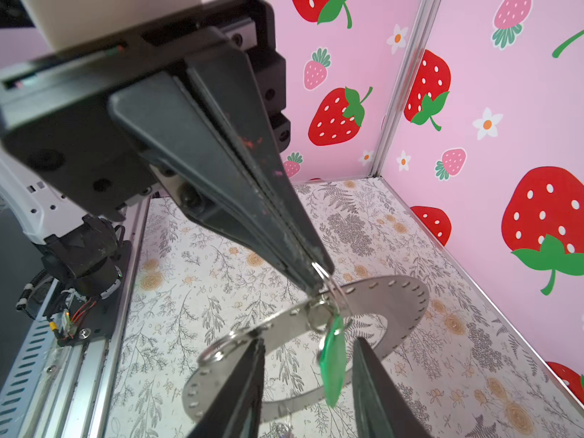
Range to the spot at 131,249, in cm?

55 cm

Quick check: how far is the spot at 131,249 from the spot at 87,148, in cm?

55 cm

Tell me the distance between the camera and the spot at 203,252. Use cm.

57 cm

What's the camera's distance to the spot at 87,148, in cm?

8 cm

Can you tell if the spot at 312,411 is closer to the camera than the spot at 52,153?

no

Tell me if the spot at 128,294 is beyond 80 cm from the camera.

no

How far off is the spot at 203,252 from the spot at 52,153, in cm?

51 cm

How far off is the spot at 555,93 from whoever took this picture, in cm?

40 cm

